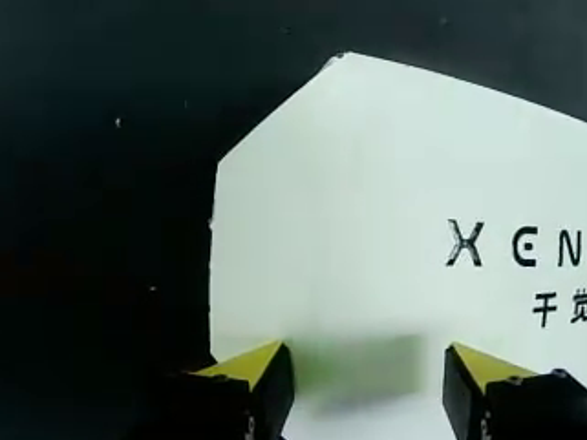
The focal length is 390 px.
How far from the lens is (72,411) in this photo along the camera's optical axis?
0.440 ft

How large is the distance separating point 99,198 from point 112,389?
7.7 centimetres

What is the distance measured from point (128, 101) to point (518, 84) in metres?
0.186

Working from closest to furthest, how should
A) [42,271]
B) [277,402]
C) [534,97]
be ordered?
[277,402] < [42,271] < [534,97]

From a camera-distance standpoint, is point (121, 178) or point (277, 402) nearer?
point (277, 402)

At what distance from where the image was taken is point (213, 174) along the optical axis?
14.5 cm

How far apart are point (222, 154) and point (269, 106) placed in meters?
0.026

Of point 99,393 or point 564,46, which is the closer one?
point 99,393

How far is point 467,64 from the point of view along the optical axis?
0.162m

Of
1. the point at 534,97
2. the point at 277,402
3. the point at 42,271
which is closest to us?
the point at 277,402

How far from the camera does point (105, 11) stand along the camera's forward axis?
0.137 meters

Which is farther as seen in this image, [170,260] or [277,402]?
[170,260]

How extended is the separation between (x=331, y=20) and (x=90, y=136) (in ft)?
0.367

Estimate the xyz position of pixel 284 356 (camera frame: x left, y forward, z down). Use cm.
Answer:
(0.4, 11.4, 4.2)

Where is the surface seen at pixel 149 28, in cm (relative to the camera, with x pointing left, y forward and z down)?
(6.4, 14.0, -7.8)

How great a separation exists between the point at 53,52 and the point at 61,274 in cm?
9.3

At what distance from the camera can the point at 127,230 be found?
140mm

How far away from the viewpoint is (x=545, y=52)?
0.171m

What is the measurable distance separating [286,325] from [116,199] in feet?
0.262

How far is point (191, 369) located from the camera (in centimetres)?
14.3

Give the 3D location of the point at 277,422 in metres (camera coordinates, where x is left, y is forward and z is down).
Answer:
(0.007, 0.098, 0.057)

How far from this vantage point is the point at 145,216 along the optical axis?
141mm

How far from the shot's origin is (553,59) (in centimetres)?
17.2
